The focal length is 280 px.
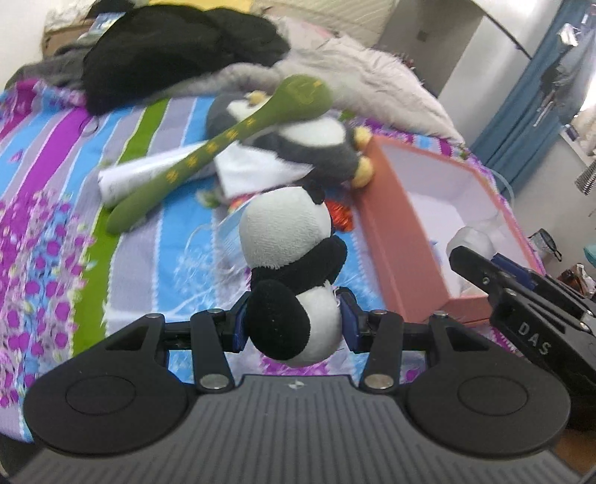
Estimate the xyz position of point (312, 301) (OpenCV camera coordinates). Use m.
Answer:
(0.007, 0.032, 0.130)

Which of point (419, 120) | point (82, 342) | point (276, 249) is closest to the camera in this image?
point (276, 249)

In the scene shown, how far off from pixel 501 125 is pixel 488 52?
0.74 meters

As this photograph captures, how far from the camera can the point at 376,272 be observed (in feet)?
1.41

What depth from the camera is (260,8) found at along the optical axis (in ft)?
4.48

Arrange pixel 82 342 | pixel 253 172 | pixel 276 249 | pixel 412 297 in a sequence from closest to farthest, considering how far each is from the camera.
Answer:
pixel 276 249
pixel 82 342
pixel 412 297
pixel 253 172

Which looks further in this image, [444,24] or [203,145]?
[444,24]

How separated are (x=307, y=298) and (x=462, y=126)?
251.5cm

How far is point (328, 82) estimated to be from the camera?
67.5 centimetres

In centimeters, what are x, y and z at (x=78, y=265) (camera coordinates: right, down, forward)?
(-28.1, 4.2, 27.6)

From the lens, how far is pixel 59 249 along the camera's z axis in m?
0.28

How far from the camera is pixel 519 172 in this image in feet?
5.80

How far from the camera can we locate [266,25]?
810 mm

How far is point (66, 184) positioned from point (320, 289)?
1.512 ft

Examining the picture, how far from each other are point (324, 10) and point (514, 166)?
194.9cm

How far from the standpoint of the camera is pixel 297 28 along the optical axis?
0.93 m

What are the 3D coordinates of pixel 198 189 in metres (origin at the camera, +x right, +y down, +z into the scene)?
(-0.160, -0.071, 0.429)

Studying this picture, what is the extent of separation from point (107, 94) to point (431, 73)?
7.044 ft

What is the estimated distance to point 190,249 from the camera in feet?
1.19

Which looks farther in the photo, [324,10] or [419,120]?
[324,10]

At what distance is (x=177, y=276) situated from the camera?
0.33m

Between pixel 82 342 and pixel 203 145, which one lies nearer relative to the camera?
pixel 82 342

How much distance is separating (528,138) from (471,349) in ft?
8.30
